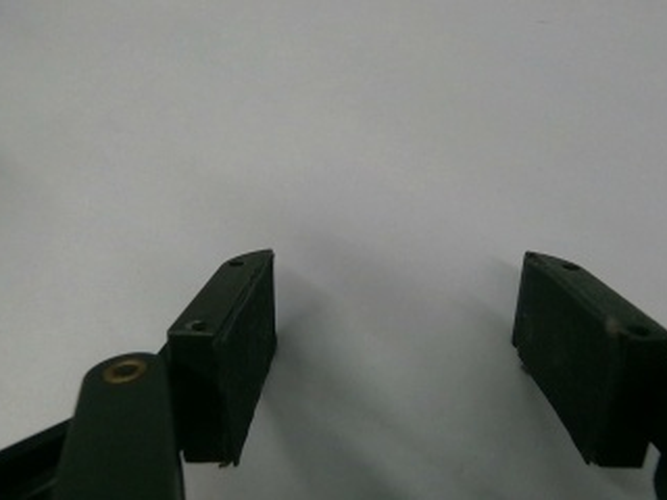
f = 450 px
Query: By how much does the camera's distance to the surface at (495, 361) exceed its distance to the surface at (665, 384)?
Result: 0.043 metres
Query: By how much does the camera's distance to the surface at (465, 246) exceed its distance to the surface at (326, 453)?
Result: 0.024 metres
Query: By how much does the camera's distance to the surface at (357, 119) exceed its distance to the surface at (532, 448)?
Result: 0.051 metres
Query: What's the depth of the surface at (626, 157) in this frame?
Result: 0.132 metres
